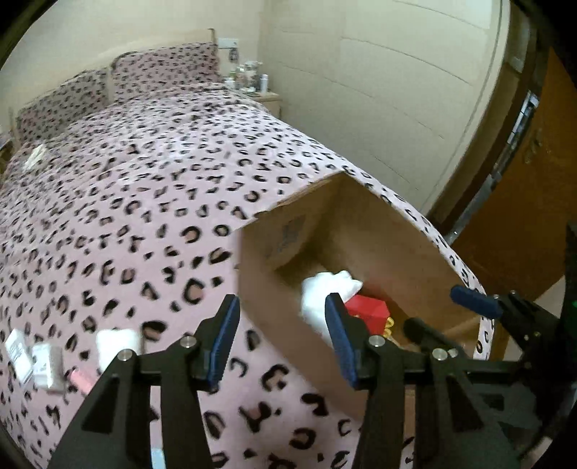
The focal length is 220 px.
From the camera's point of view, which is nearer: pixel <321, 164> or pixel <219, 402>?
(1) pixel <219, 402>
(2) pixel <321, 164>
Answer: 1
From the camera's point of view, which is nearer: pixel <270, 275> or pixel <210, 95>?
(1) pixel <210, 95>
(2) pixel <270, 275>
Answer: 2
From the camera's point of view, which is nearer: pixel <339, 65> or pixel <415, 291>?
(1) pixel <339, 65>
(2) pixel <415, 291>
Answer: 2
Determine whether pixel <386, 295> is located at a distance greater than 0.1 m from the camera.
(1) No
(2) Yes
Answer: 2
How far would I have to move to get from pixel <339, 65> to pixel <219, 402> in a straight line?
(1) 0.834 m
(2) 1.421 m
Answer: 2
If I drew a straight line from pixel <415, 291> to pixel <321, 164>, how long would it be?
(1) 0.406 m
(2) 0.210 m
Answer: 1
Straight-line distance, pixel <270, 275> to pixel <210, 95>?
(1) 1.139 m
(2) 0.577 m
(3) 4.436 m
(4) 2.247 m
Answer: 1
